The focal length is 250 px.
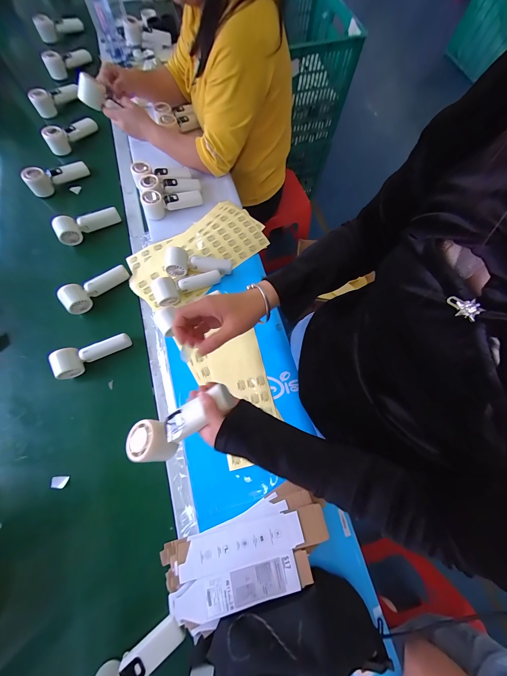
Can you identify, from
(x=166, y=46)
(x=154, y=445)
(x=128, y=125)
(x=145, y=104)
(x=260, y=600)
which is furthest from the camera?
(x=166, y=46)

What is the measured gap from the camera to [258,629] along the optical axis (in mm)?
416

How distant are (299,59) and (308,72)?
0.082 meters

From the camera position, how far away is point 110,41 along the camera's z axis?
97.1 centimetres

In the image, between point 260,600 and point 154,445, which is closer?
point 154,445

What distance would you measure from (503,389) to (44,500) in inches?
29.59

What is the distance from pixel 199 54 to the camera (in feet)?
2.152

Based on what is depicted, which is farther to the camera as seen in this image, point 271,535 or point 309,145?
point 309,145

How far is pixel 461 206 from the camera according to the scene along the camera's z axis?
0.180 meters

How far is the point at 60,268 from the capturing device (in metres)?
0.705

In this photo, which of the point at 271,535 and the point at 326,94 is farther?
the point at 326,94

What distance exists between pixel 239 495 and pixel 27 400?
522mm

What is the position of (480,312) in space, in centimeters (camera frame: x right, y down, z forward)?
(15.1, -1.7, 16.5)

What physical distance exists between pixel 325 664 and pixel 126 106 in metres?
1.279

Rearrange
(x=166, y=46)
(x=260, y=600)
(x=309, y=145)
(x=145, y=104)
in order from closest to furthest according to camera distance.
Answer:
(x=260, y=600) < (x=145, y=104) < (x=166, y=46) < (x=309, y=145)

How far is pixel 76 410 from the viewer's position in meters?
0.559

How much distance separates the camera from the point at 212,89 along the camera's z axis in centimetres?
61.5

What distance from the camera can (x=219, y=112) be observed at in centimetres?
64.0

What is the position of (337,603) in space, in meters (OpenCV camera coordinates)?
(0.142, 0.452, 0.422)

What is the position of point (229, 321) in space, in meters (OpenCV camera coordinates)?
(-0.031, -0.021, 0.317)

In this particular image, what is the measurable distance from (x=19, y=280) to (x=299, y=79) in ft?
4.536

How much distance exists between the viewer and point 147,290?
24.97 inches

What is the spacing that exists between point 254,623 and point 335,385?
1.402ft
